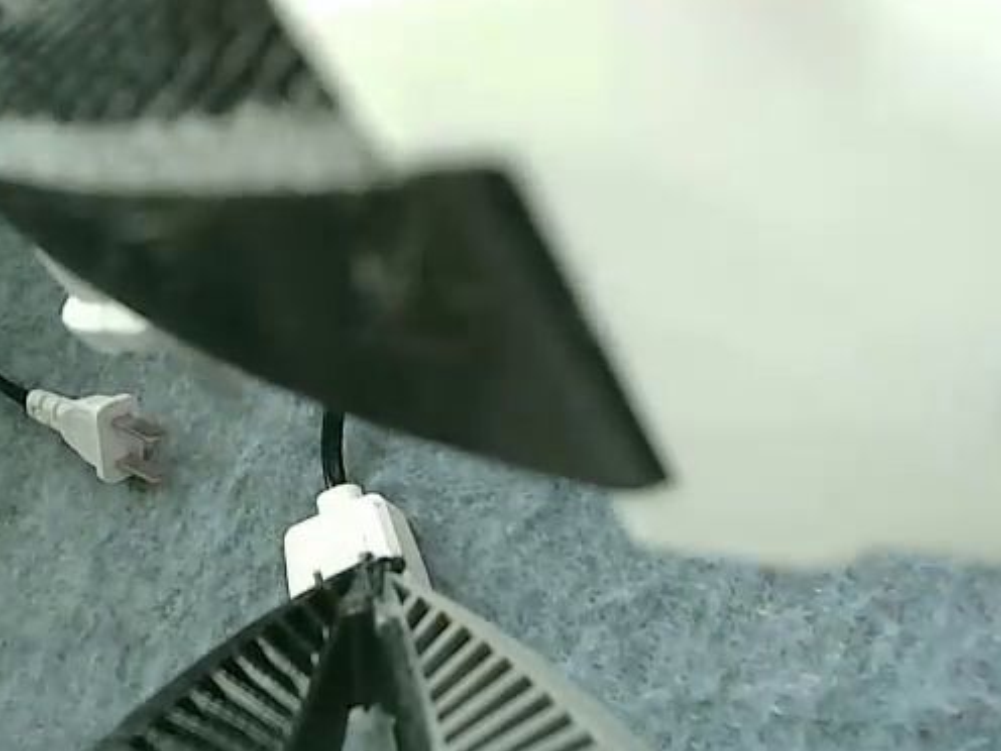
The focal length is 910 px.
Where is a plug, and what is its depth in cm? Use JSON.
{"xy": [105, 428], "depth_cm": 24.7}
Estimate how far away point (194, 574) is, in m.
0.24
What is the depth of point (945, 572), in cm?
18.6
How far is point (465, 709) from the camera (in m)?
0.09
